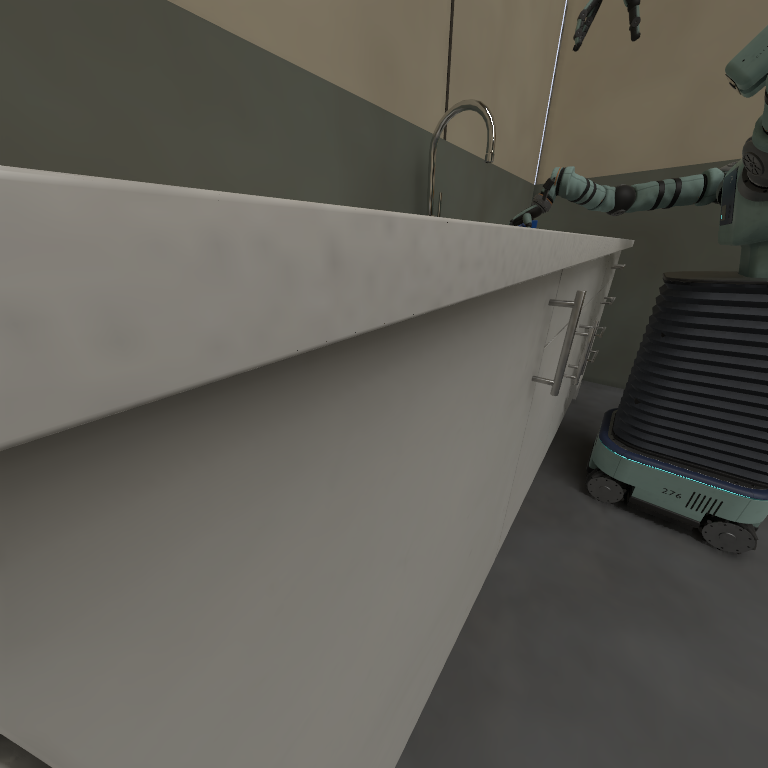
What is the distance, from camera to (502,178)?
1505 mm

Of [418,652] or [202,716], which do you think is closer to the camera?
[202,716]

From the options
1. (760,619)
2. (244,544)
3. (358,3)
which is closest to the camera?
(244,544)

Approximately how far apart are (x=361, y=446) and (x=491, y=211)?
173.5 cm

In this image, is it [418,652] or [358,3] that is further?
[358,3]

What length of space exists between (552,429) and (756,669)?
0.684 m

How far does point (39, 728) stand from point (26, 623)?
0.036 meters

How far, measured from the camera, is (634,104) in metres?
1.518

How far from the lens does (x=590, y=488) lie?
1.121 meters

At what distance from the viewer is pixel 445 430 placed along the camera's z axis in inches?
9.87

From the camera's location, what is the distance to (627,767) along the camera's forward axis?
550 mm

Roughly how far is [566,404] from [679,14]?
6.196ft

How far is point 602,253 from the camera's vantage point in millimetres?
479

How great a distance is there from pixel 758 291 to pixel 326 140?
1.143 m

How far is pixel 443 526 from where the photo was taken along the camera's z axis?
321 mm

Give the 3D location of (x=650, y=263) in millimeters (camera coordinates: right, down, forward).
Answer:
(1547, -699, 1680)

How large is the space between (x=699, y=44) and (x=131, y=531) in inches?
100.43

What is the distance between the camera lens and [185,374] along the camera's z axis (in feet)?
0.156

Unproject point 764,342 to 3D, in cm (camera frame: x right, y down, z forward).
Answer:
(98.3, -10.7, 74.7)

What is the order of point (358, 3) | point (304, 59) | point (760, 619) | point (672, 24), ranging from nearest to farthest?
1. point (304, 59)
2. point (358, 3)
3. point (760, 619)
4. point (672, 24)

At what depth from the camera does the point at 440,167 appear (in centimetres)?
108.0

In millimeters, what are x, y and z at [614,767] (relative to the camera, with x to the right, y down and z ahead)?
(438, 729, 550)
